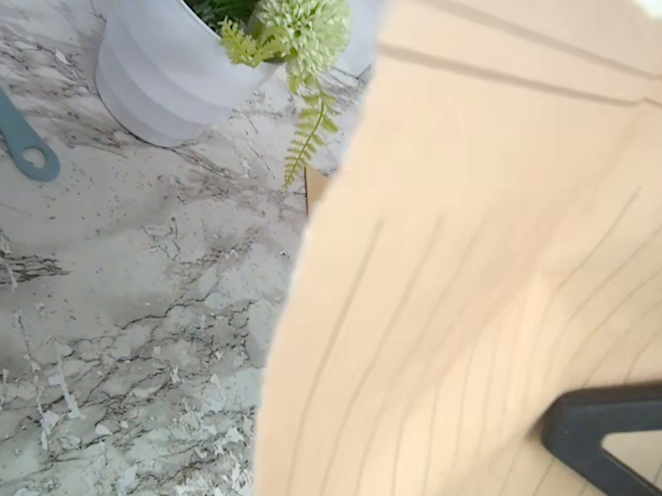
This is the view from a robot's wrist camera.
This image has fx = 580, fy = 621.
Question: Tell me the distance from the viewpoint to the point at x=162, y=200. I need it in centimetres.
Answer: That's 44.1 centimetres.

